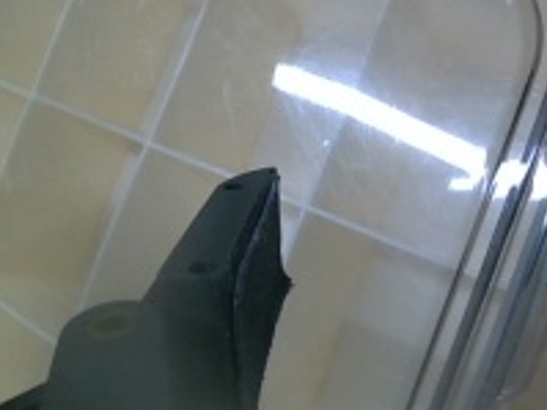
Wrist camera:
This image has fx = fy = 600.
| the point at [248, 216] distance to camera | 9 cm |
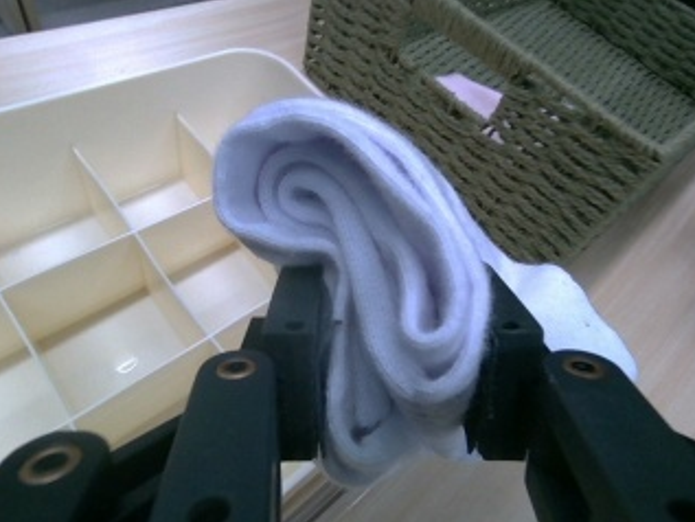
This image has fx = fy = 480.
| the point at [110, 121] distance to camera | 24 cm |
